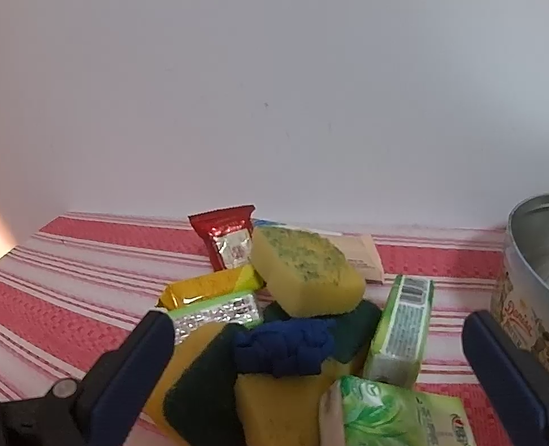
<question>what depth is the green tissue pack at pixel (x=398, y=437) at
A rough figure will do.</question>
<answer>around 0.12 m</answer>
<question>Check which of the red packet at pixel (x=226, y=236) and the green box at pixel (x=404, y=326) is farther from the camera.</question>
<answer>the red packet</answer>
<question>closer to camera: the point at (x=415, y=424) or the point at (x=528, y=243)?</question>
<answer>the point at (x=415, y=424)</answer>
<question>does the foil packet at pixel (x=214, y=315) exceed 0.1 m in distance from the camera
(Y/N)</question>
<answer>Y</answer>
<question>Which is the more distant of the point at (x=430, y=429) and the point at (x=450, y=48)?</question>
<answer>the point at (x=450, y=48)</answer>
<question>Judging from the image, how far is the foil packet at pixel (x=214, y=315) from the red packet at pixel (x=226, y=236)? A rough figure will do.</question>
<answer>around 0.10 m</answer>
